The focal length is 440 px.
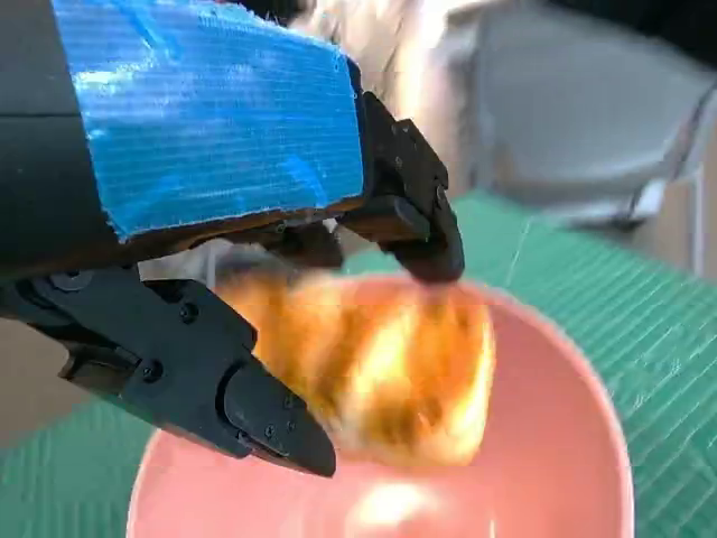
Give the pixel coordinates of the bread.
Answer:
(388, 376)

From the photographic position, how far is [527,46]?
0.90 metres

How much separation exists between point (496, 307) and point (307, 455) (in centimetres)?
14.7

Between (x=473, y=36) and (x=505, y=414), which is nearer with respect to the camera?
(x=505, y=414)

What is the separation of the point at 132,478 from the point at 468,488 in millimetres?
231

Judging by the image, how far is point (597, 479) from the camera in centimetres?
16.0

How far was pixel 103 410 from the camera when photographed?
36.4cm

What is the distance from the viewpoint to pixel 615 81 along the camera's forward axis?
86.8 cm

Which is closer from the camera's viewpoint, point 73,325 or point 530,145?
point 73,325

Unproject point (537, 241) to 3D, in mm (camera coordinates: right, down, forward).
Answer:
(169, -28, 411)

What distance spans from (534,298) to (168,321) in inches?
12.82

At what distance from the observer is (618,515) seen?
0.14 m

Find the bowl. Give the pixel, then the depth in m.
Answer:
(559, 448), 0.189 m

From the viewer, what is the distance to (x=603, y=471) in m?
0.16

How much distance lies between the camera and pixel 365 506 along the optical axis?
0.782 feet

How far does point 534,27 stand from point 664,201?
0.52 meters

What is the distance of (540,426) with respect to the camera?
0.20m

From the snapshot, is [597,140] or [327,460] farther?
[597,140]

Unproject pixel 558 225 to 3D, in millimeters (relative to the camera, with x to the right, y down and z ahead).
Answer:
(195, -45, 424)
